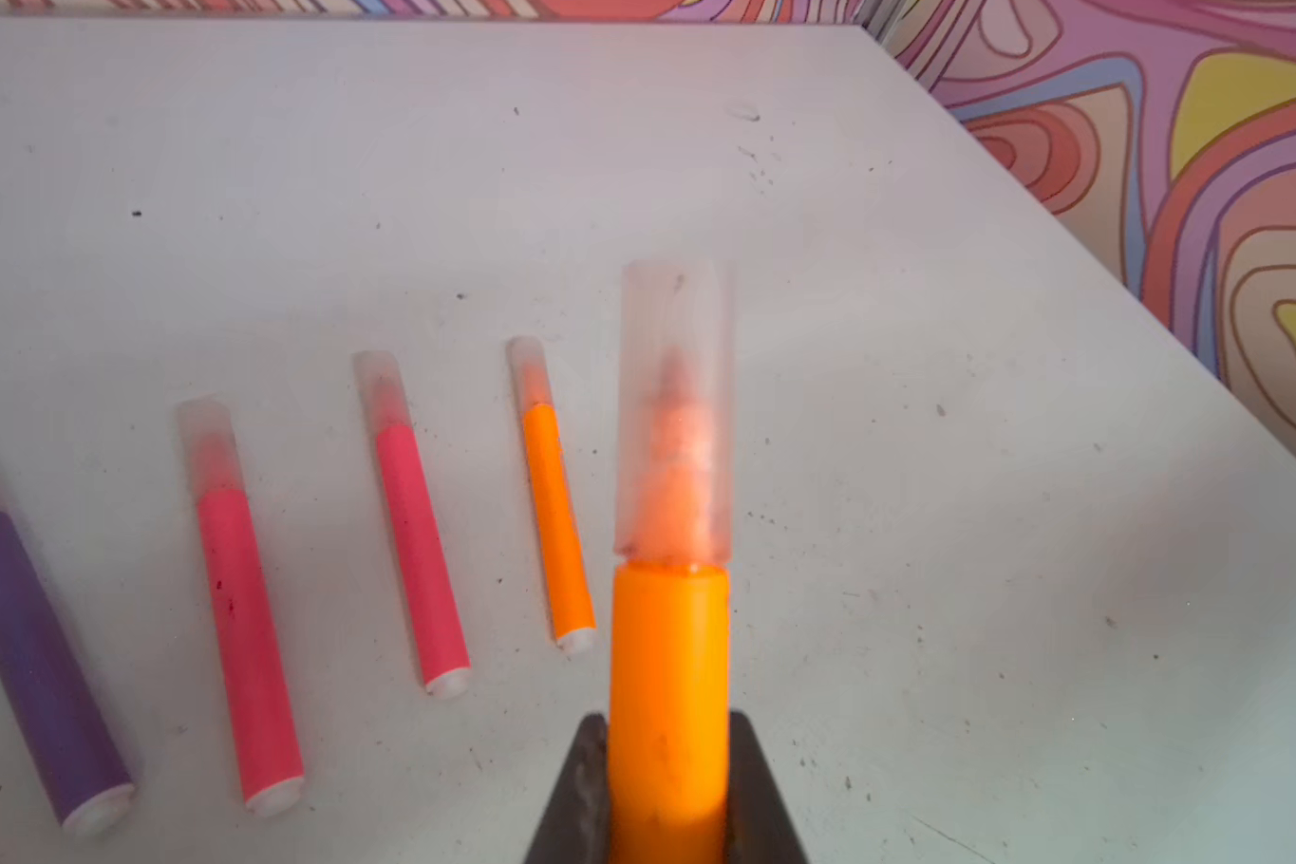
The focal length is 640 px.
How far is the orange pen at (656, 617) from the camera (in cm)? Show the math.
Physical size ≈ 1.4 cm
Opposite edges: (613, 617), (728, 618)
Size in pixels = sqrt((728 - 613)^2 + (618 - 617)^2) = 115 px
Depth = focal length * physical size / size in pixels = 640 * 1.4 / 115 = 7.8 cm
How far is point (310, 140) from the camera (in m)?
0.340
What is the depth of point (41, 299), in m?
0.248
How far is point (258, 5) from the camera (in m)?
0.407
